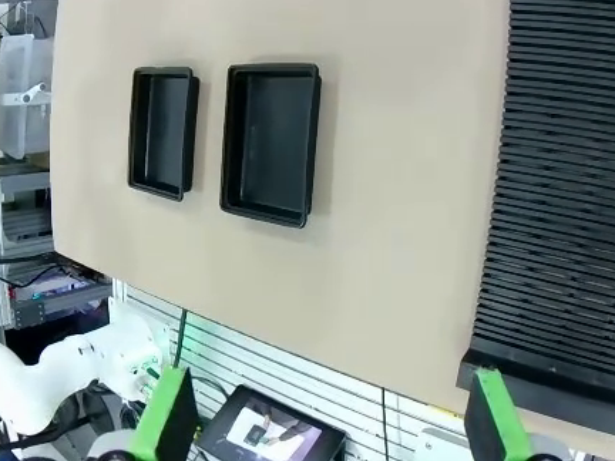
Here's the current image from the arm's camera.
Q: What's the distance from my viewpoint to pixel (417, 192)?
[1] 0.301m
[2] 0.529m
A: [2] 0.529m
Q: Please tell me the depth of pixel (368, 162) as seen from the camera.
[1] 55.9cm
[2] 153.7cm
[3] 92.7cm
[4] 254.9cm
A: [1] 55.9cm
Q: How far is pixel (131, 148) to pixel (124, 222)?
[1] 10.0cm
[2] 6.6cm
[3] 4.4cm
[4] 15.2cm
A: [4] 15.2cm
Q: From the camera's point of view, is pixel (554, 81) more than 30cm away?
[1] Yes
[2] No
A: [1] Yes
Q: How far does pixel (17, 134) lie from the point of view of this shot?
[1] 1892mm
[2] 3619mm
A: [1] 1892mm
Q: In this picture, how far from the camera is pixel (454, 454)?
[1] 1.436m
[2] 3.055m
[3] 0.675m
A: [3] 0.675m
